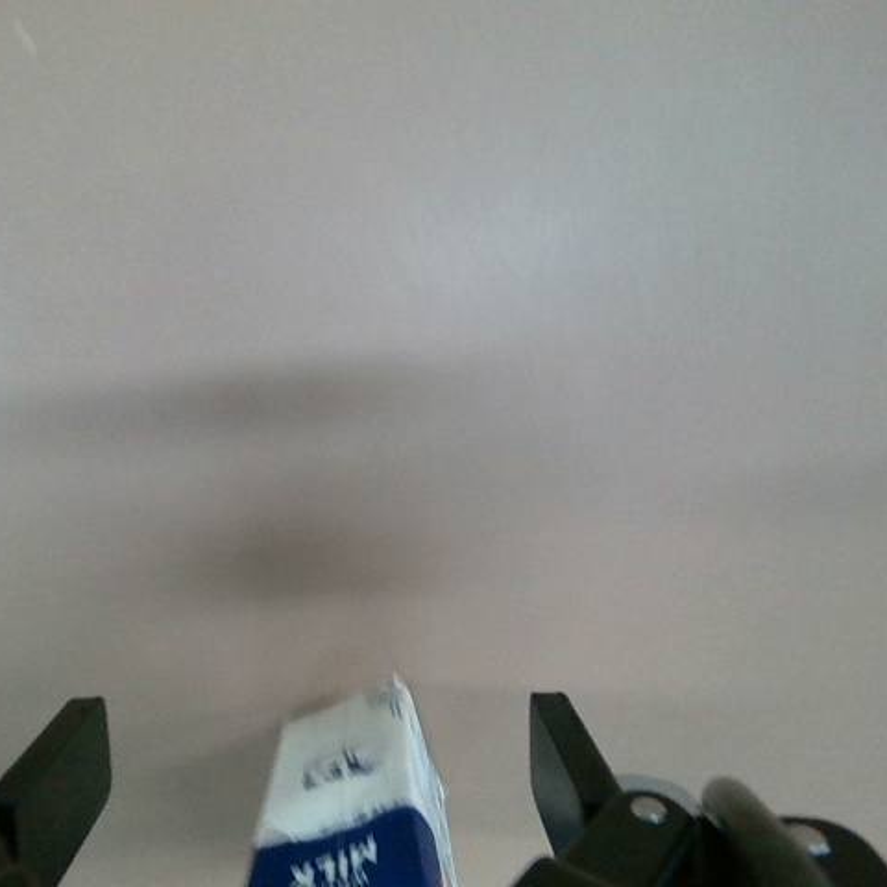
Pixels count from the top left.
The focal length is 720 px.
the dark blue milk carton at (x=352, y=817) forward distance from tips along the tool axis:
11.4cm
TCP line-up move for the dark blue milk carton at (x=352, y=817):
0.6cm right, 10.5cm down
